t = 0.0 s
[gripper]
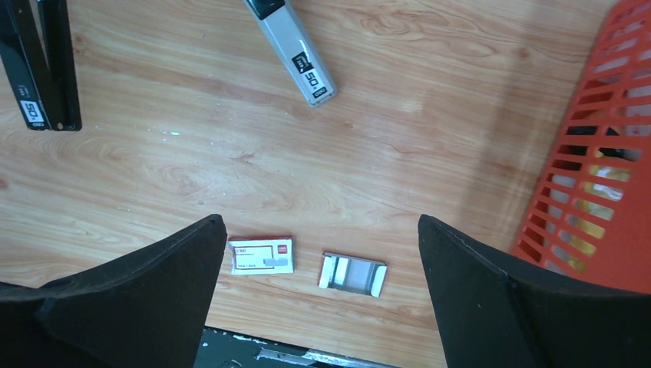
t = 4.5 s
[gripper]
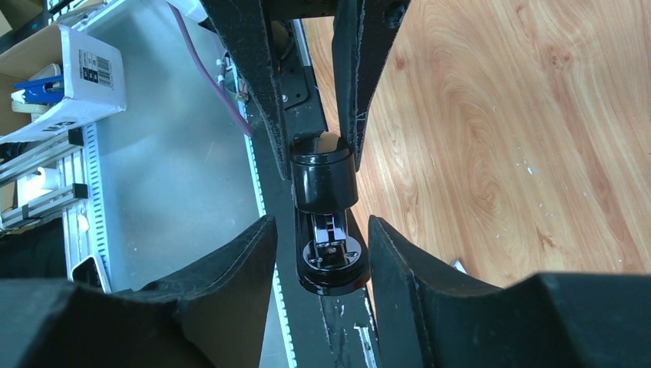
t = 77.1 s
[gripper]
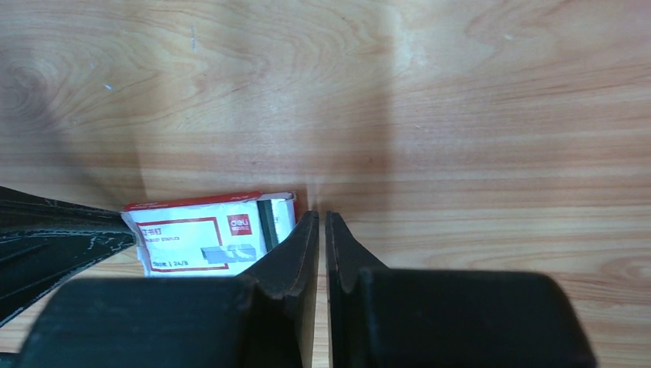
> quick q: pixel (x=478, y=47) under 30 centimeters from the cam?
Yes
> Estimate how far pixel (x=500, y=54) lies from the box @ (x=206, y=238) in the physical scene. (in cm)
About 14.2 centimeters
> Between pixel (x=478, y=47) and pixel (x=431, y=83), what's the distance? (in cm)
About 2.0 centimeters
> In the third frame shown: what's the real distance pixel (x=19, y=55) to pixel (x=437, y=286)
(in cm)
About 19.7 centimeters
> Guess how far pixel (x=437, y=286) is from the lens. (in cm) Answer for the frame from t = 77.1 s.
About 3.3 centimeters
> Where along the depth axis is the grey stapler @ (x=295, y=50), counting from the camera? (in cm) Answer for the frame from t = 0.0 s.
About 27.8 centimeters
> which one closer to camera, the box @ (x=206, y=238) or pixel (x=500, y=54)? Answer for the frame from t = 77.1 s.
Pixel (x=500, y=54)
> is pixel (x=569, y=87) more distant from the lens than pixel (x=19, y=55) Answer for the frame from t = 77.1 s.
No
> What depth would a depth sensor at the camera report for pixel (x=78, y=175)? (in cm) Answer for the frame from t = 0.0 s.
About 34.5 centimeters
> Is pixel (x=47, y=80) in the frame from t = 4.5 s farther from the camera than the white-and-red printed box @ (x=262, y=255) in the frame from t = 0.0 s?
Yes
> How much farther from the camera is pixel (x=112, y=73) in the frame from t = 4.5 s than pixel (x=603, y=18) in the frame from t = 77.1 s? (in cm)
48.9 centimeters
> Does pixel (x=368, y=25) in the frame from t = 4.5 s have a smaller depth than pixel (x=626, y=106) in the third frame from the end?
Yes
